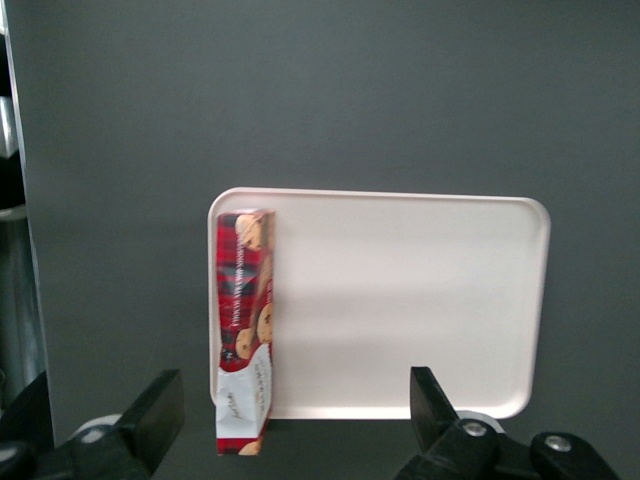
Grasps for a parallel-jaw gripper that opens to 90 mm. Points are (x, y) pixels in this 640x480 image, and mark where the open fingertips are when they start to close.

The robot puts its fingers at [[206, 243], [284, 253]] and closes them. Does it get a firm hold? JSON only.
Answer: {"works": false, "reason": "off_balance"}

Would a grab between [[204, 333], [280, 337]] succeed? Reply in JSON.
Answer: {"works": true}

